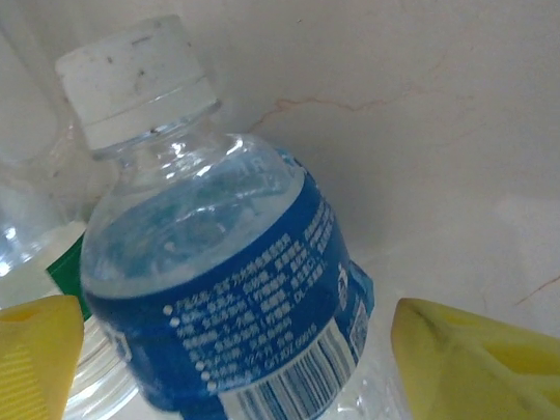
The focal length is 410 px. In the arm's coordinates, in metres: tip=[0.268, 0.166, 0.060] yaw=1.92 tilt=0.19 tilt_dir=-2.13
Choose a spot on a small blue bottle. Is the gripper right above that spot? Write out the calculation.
Small blue bottle: pixel (225, 297)
Going straight down, the gripper lands at: (238, 316)
Offset right in the image ≈ -0.001 m
Offset up in the image ≈ 0.016 m
Image right, in the arm's axes = (cos(yaw), sin(yaw)) = (cos(1.92), sin(1.92)) = (-0.342, 0.940)
Image up, in the arm's axes = (-sin(yaw), cos(yaw)) = (-0.940, -0.342)
Move = offset right × image right + offset up × image up = -0.001 × (-0.342, 0.940) + 0.016 × (-0.940, -0.342) = (-0.015, -0.006) m
Goal = tip + move = (0.268, 0.166) + (-0.015, -0.006) = (0.253, 0.160) m
Distance to move = √((-0.015)² + (-0.006)²) = 0.016 m
Lined up (within 0.02 m)? 0.016 < 0.02, so yes
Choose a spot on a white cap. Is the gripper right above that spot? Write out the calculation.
White cap: pixel (136, 67)
Going straight down, the gripper lands at: (238, 316)
Offset right in the image ≈ -0.021 m
Offset up in the image ≈ 0.056 m
Image right, in the arm's axes = (cos(yaw), sin(yaw)) = (cos(1.92), sin(1.92)) = (-0.342, 0.940)
Image up, in the arm's axes = (-sin(yaw), cos(yaw)) = (-0.940, -0.342)
Move = offset right × image right + offset up × image up = -0.021 × (-0.342, 0.940) + 0.056 × (-0.940, -0.342) = (-0.045, -0.039) m
Goal = tip + move = (0.268, 0.166) + (-0.045, -0.039) = (0.223, 0.127) m
Distance to move = √((-0.045)² + (-0.039)²) = 0.060 m
Lined up (within 0.02 m)? 0.060 ≥ 0.02, so no
